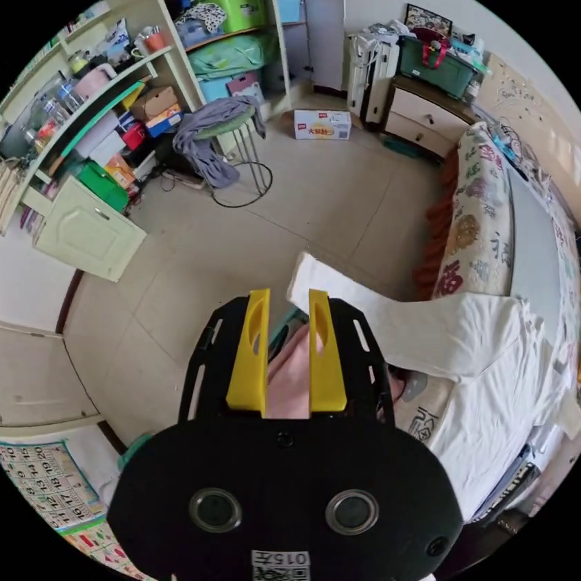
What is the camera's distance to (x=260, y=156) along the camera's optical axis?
1.023 meters

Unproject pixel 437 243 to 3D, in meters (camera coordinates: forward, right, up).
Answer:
(0.678, 0.639, 0.201)

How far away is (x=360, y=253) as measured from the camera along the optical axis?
835mm

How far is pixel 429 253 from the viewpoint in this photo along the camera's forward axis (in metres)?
0.706

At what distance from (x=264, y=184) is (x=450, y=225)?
94.2 cm

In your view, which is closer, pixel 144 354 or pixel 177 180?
pixel 144 354

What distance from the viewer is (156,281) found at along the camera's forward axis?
2.890 ft

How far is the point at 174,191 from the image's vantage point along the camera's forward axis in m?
1.016

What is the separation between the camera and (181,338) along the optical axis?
0.802 metres

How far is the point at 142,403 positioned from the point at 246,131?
1.829 m

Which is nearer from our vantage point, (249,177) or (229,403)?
(229,403)

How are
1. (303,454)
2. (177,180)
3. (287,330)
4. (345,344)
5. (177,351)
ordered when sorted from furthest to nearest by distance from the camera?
1. (177,180)
2. (177,351)
3. (287,330)
4. (345,344)
5. (303,454)

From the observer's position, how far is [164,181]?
3.465 ft

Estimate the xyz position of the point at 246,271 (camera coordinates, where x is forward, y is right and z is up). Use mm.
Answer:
(847, -198, 84)

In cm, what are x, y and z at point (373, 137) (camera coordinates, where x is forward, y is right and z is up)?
(102.9, 59.5, 108.2)

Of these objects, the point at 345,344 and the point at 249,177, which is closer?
the point at 345,344

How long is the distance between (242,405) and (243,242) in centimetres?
89.2

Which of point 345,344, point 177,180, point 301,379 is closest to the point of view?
point 345,344

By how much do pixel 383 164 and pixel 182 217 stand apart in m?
1.251

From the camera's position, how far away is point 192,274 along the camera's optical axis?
868mm

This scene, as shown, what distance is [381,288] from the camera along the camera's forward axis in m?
0.791

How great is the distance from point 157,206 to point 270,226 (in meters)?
0.809

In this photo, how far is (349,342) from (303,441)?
50mm
